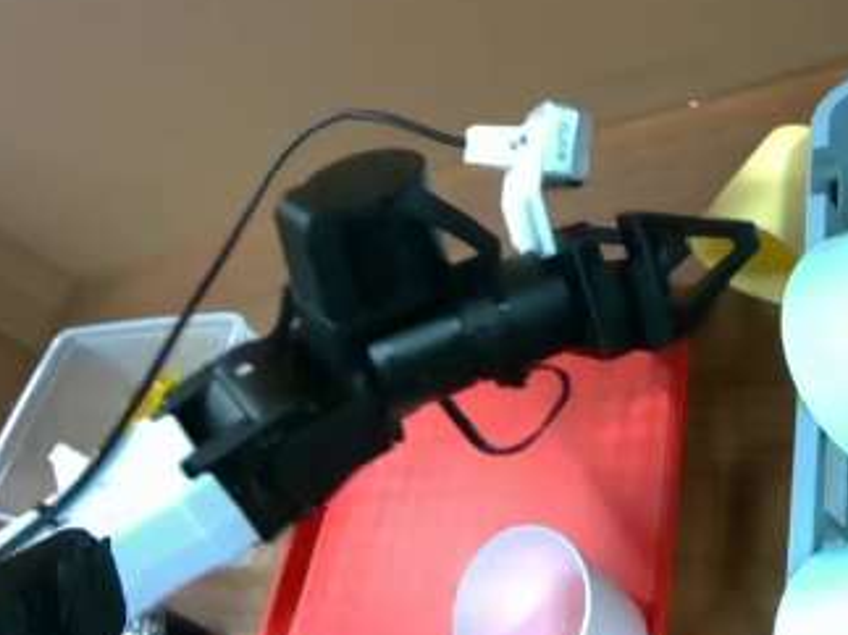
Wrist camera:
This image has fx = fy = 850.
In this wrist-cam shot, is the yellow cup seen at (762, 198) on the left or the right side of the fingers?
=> Right
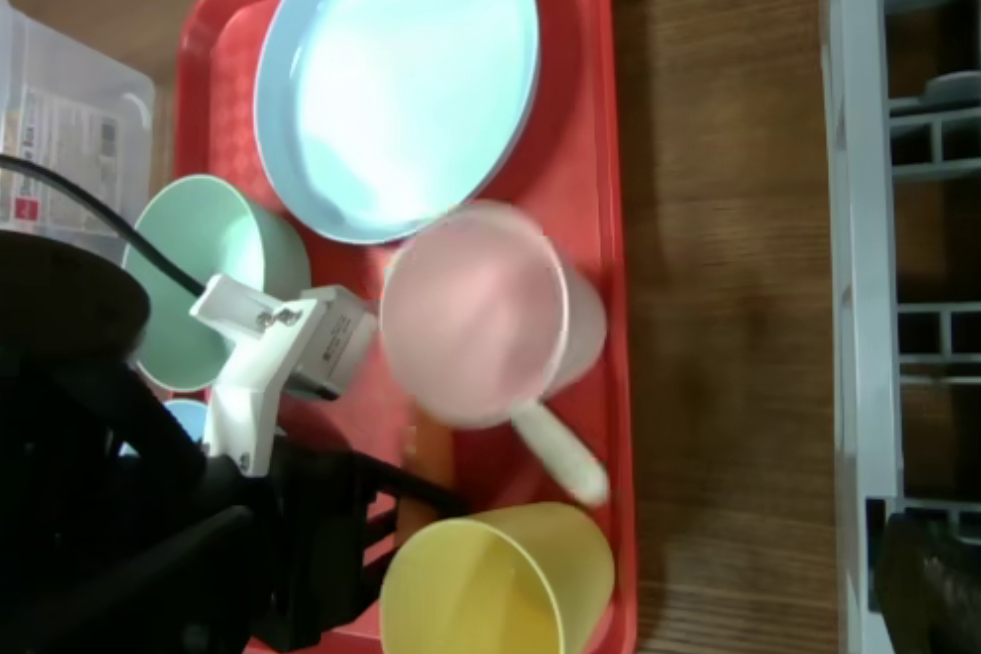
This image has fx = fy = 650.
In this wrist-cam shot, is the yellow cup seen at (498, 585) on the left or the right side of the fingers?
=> Left
